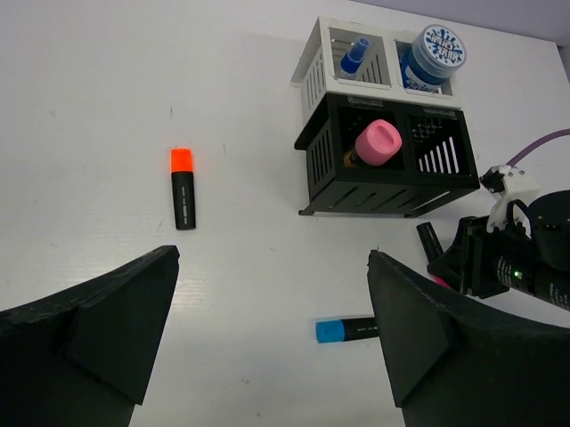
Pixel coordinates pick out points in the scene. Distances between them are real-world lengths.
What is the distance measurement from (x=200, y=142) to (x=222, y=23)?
21.0 centimetres

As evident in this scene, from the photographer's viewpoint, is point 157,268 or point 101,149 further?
point 101,149

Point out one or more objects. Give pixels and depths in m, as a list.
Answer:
- blue-white pen [354,54]: 0.405 m

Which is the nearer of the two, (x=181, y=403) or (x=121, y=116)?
(x=181, y=403)

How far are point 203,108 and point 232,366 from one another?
1.117 feet

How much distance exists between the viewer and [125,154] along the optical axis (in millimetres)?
441

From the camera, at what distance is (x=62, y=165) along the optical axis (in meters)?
0.416

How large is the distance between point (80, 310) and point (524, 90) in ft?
2.782

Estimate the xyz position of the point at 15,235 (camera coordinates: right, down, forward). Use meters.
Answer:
(-0.298, 0.021, 0.383)

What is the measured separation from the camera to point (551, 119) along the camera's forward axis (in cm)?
68.5

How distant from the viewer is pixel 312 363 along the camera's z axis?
1.410 feet

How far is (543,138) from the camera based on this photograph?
0.654 m

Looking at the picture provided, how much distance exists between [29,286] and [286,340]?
29.2 centimetres

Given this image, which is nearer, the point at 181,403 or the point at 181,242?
the point at 181,403

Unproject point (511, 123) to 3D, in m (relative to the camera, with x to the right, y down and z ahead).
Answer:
(0.426, -0.176, 0.651)

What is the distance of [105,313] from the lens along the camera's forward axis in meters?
0.091

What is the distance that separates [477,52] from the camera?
68.3 cm

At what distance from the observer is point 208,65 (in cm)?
51.0
